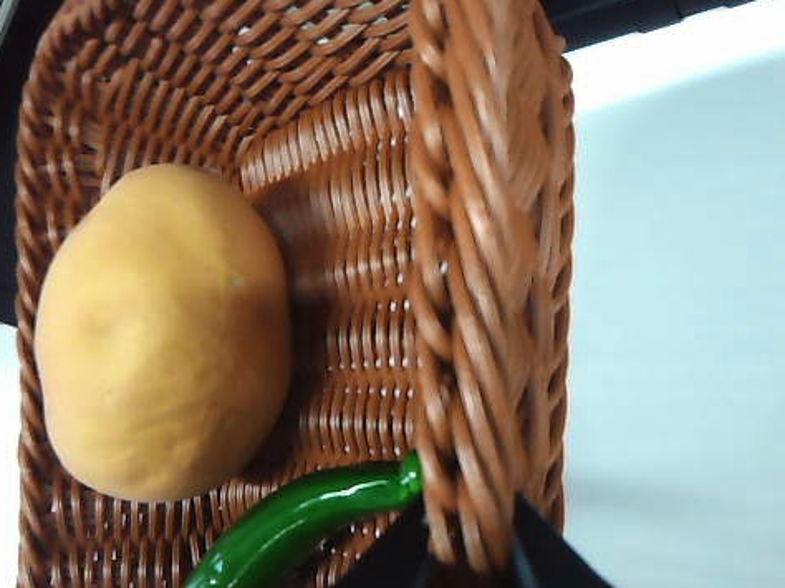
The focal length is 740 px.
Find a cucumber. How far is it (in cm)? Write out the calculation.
Position in the image: (265, 550)
Opposite edges: (252, 509), (299, 567)
Span in the image = √((299 − 252)² + (567 − 509)²) = 75 px
Physical span ≈ 1.8 cm
Distance = focal length × physical span / span in the image = 740 × 1.8 / 75 = 17.8 cm
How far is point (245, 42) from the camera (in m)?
0.211
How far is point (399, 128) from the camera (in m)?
0.202
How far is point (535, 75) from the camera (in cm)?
12.3
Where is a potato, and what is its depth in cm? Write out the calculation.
Position in the image: (166, 350)
Opposite edges: (154, 166), (169, 500)
Span in the image = √((169 − 154)² + (500 − 166)²) = 334 px
Physical span ≈ 8.9 cm
Distance = focal length × physical span / span in the image = 740 × 8.9 / 334 = 19.7 cm
